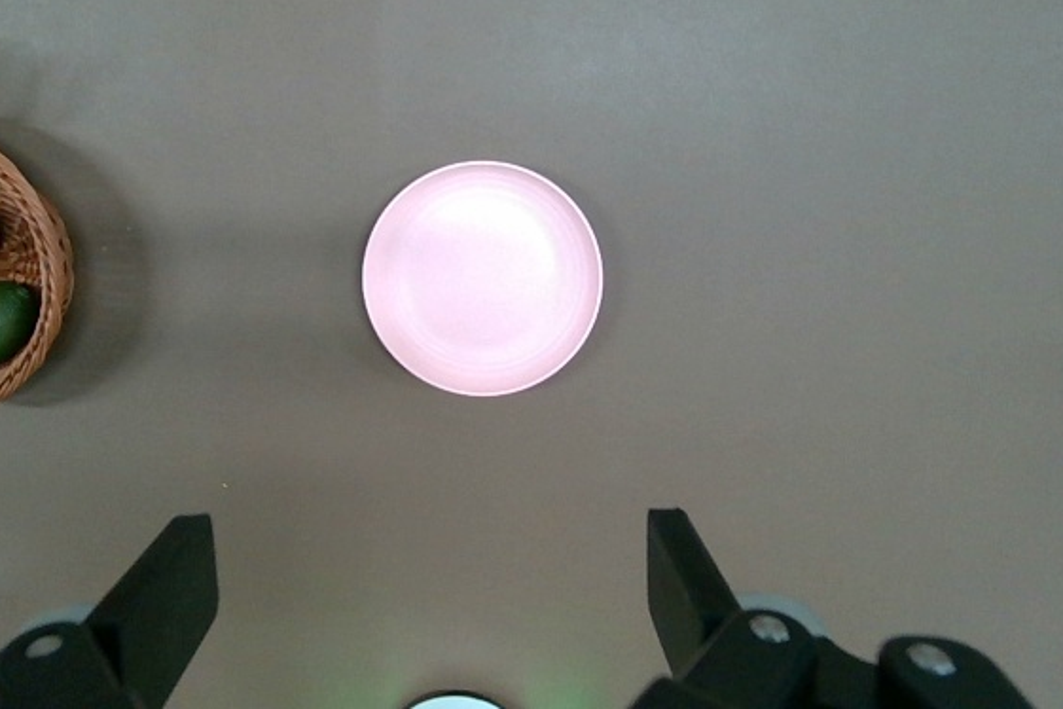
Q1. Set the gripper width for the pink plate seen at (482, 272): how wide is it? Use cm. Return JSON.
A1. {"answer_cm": 19.7}

